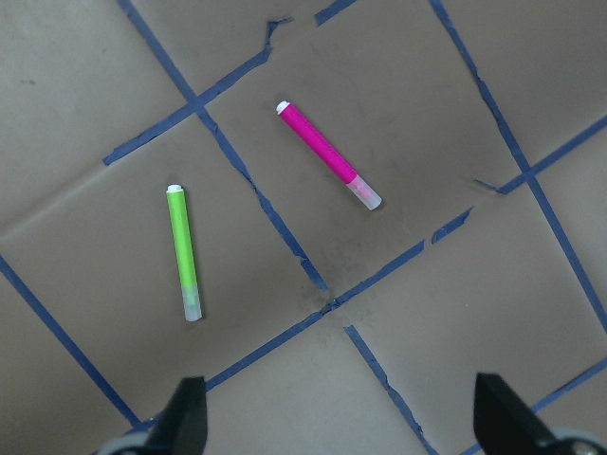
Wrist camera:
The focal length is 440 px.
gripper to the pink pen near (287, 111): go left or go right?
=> left
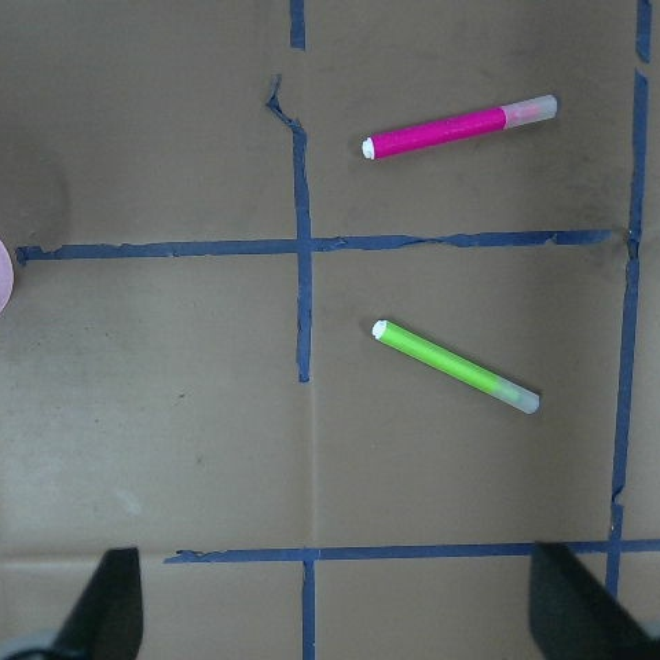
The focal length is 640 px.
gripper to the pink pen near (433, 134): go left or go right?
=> right
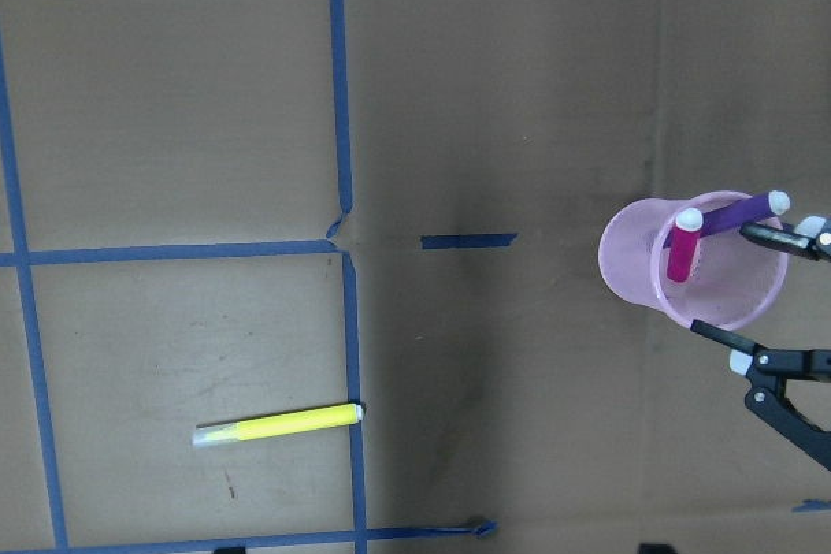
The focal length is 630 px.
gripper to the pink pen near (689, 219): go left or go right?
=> right
